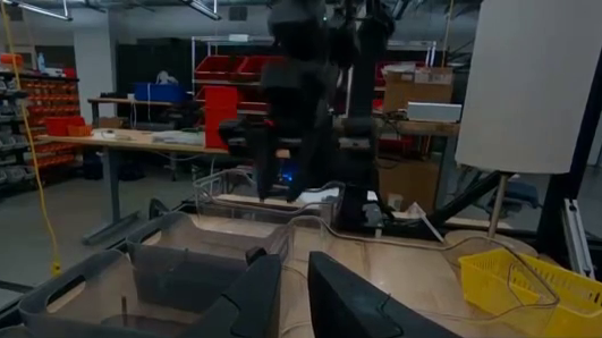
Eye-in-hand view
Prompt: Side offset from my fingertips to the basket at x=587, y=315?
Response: Probably 332 mm to the right.

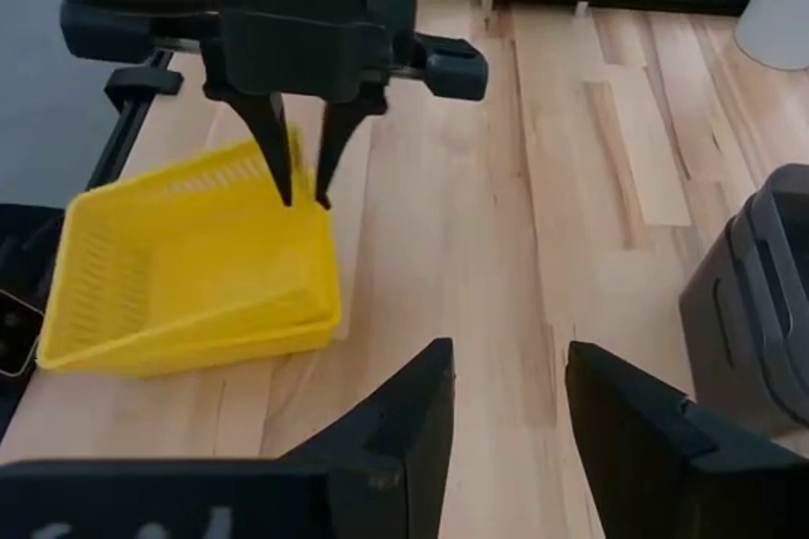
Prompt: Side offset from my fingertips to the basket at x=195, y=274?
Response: Probably 198 mm to the left.

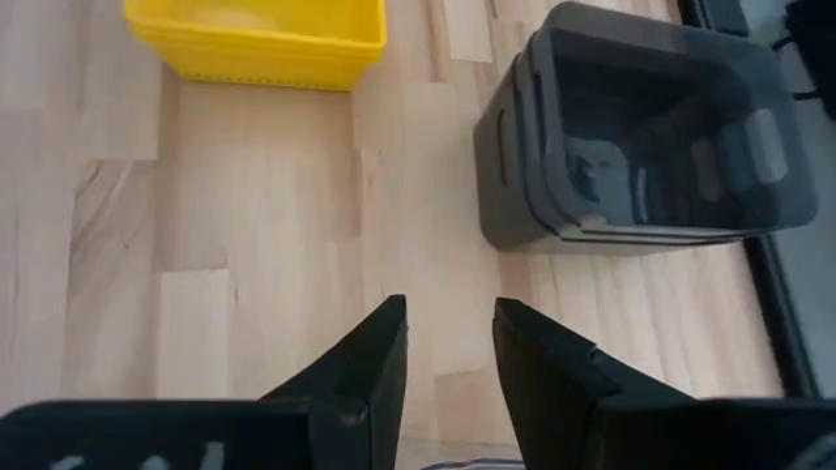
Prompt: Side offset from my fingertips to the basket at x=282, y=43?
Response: Probably 93 mm to the left.

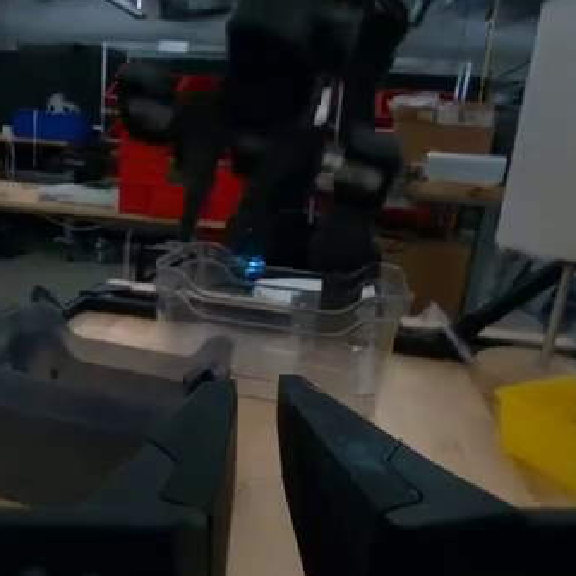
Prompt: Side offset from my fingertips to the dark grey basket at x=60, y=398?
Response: Probably 94 mm to the left.

